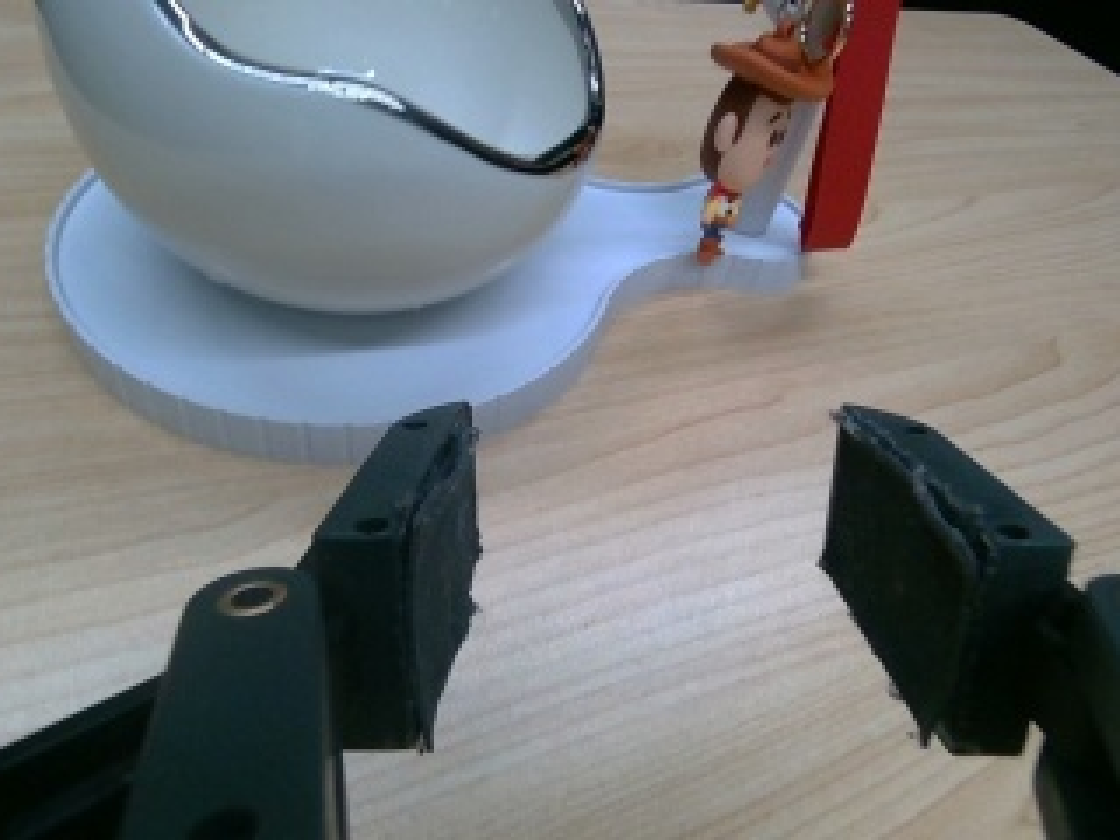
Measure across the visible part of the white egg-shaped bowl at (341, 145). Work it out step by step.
Physical size ≈ 11.4 cm
Edges: (89, 157), (586, 157)
Apparent size = 586 − 89 = 497 px
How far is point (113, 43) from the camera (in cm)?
14.6
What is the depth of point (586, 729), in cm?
16.4
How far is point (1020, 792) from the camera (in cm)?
17.2
